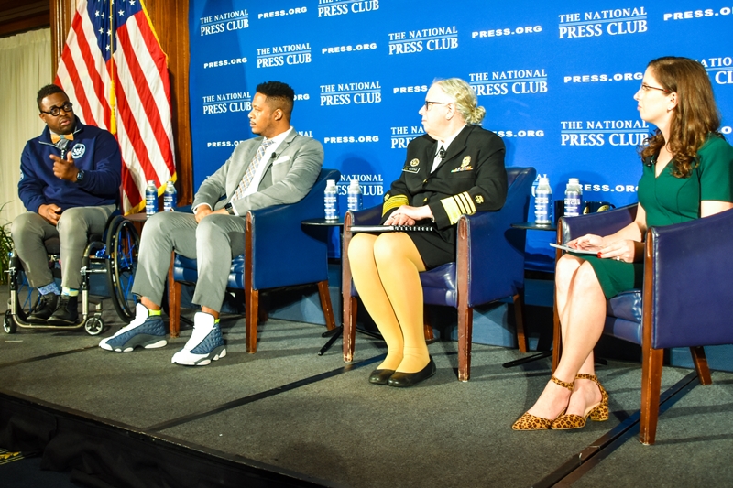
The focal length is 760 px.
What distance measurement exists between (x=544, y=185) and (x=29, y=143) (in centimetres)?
286

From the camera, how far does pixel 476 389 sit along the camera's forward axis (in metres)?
2.80

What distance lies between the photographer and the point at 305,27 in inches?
169

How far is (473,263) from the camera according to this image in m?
2.92

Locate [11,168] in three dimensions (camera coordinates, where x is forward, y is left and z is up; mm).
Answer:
(7168, 3339, 715)

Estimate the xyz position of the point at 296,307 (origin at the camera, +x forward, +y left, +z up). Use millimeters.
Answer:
(4195, 386, -348)

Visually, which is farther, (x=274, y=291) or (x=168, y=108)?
(x=168, y=108)

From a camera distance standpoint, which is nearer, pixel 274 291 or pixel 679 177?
pixel 679 177

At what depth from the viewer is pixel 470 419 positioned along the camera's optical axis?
2445mm

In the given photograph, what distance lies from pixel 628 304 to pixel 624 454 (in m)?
0.46

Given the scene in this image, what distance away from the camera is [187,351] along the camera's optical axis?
128 inches

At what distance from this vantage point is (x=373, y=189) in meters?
4.07

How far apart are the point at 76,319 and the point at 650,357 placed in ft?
9.64

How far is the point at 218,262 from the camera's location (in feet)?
11.1

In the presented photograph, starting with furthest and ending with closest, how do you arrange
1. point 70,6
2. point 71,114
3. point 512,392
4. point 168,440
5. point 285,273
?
point 70,6, point 71,114, point 285,273, point 512,392, point 168,440

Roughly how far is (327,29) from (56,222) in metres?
1.79

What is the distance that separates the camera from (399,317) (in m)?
2.95

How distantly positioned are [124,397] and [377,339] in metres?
1.30

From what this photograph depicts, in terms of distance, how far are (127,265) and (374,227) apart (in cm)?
159

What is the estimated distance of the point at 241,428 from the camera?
2.39m

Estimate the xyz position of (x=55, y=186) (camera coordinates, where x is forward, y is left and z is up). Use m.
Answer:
(4.16, 1.70, 0.32)

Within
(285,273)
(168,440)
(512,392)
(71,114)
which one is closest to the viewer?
(168,440)

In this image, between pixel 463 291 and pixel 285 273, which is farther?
pixel 285 273
